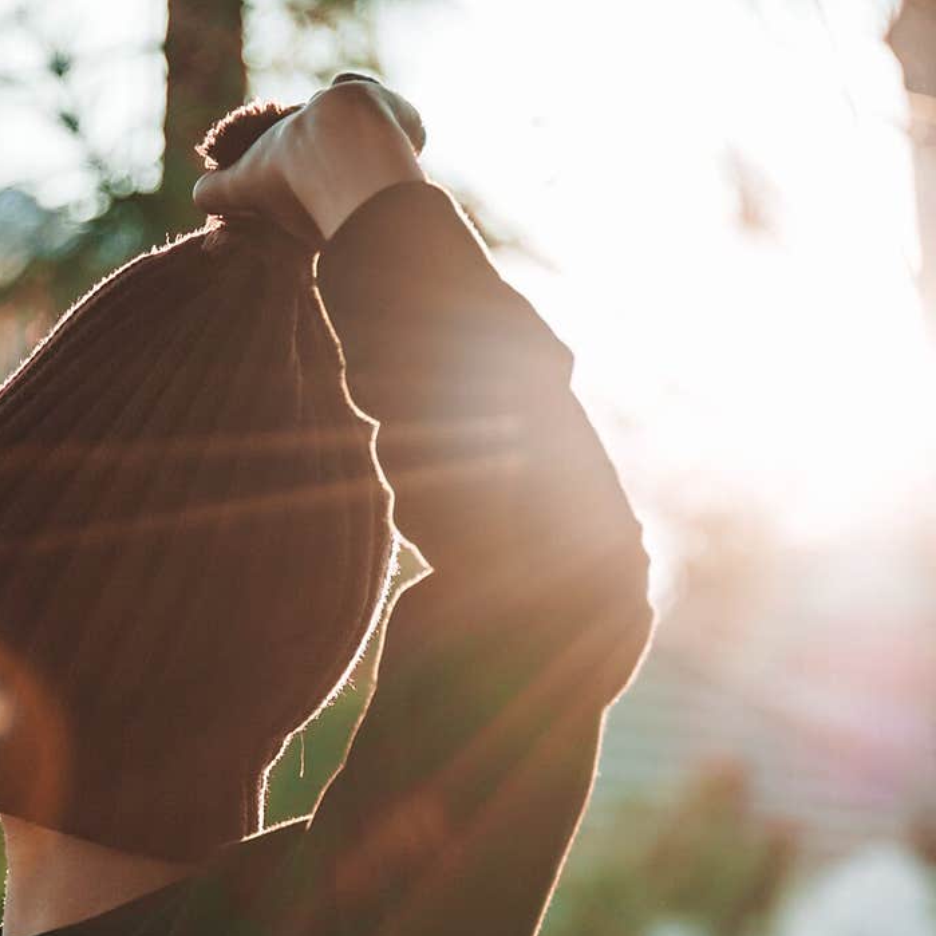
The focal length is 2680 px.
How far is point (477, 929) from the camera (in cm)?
99.2
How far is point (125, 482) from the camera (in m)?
1.130
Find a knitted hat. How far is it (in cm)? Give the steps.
Pixel: (134, 553)
Endpoints: (0, 808), (281, 113)
Size in the image = √((281 − 0)² + (808 − 113)²) = 750 px
True size ≈ 32.0 cm
Distance = focal length × true size ÷ size in the image = 2680 × 32.0 ÷ 750 = 114.3 cm
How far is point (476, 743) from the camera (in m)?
0.994
